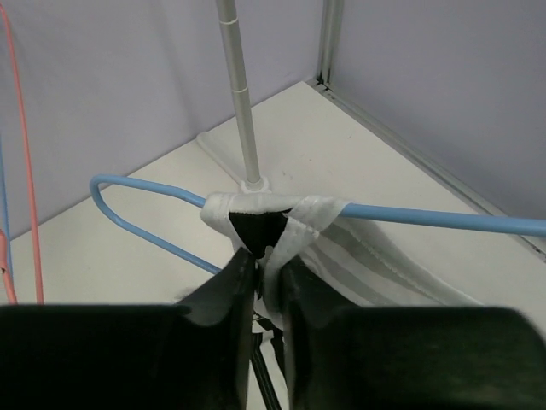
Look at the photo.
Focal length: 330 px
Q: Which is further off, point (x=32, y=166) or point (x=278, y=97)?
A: Point (x=278, y=97) is further away.
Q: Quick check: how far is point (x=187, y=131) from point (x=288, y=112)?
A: Around 0.241 m, point to point.
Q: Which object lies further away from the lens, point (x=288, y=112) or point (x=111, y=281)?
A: It would be point (x=288, y=112).
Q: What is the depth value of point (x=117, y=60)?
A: Roughly 0.527 m.
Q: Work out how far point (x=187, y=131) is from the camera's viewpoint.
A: It's 0.723 m away.
